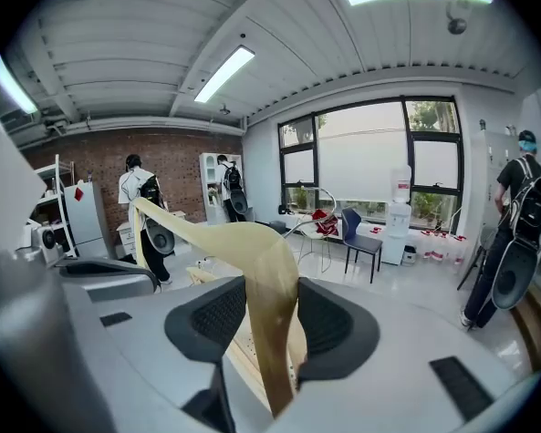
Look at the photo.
Locate a brick wall and estimate the distance from the camera (metres). It may not be in the frame, in which case answer 'NOT_FOUND'. Answer: (182, 172), 2.7 metres
From the camera, how far is pixel (192, 263)? [metres] Leave out the unit. Answer: 2.1
